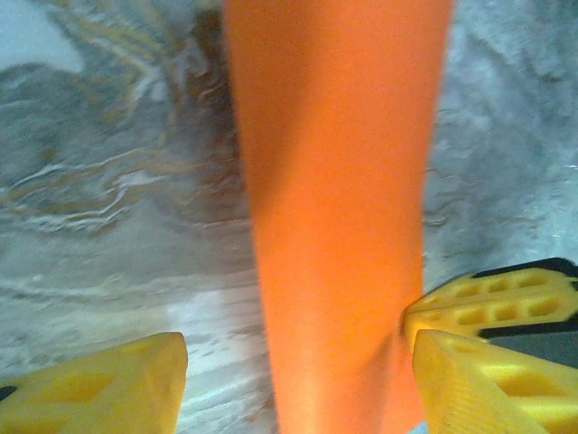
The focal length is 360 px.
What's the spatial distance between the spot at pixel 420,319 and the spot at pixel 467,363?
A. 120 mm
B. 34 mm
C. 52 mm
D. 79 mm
D.
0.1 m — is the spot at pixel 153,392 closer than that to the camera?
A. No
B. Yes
B.
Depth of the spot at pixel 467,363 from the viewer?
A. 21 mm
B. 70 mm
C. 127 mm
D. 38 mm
B.
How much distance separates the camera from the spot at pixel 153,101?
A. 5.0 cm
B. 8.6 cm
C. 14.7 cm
B.
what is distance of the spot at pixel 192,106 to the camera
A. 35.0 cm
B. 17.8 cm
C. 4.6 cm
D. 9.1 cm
D.
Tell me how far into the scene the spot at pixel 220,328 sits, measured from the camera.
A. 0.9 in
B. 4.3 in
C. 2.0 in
B.
